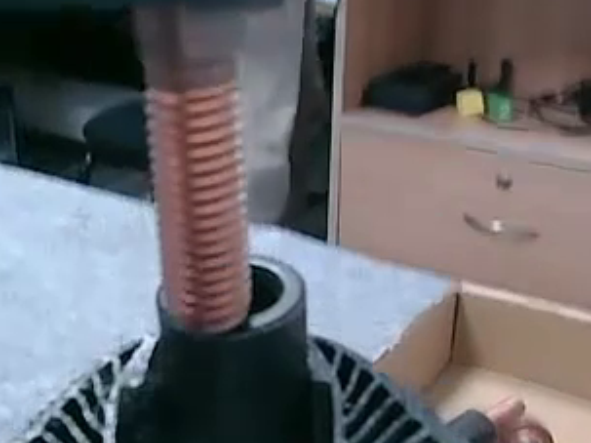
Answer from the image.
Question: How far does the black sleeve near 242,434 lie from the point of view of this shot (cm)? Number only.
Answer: 11.7

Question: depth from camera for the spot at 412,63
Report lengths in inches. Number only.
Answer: 44.4

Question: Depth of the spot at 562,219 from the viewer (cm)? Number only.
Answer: 97.0

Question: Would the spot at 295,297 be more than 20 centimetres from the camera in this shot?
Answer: No.

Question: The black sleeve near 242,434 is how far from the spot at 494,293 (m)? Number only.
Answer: 0.311

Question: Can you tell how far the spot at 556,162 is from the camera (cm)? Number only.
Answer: 95.0

